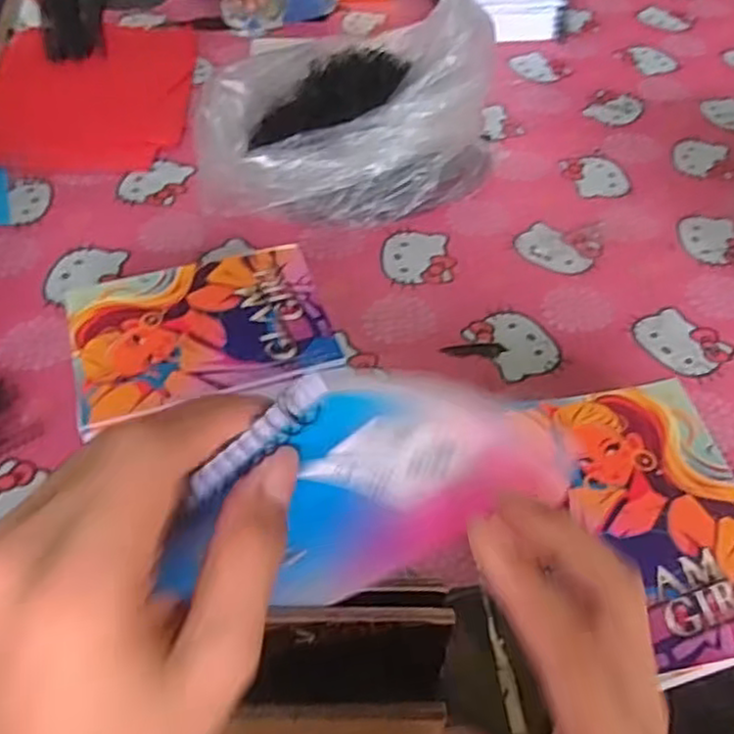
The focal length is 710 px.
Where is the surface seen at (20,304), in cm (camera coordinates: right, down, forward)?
(-31.9, -5.8, 66.9)

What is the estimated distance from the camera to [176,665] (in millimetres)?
187

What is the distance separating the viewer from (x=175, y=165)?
81.2cm

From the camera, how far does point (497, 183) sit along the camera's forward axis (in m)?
0.800

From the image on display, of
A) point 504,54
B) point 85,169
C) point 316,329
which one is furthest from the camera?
point 504,54

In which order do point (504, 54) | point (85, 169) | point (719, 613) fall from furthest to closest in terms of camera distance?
point (504, 54) → point (85, 169) → point (719, 613)

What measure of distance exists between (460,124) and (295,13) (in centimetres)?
48.3

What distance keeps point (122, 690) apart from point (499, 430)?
15.4 cm

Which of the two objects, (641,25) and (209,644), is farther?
(641,25)

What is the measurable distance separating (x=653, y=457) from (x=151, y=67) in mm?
813

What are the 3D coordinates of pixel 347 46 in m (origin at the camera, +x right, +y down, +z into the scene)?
(-0.020, -0.352, 0.775)

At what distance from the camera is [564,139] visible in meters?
0.870

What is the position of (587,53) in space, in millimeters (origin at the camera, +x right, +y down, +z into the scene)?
(323, -458, 1017)

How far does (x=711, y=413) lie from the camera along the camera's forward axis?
594 millimetres

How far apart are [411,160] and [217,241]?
0.213 metres

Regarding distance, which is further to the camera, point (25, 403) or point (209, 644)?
point (25, 403)

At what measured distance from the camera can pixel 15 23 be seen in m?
1.043

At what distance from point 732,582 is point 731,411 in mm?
204

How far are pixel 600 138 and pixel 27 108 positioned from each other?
0.706m

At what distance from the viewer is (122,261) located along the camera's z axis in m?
0.710

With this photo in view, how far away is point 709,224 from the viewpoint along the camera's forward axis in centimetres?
75.9

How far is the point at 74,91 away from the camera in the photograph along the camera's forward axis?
0.906 meters

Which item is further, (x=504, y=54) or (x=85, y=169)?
(x=504, y=54)
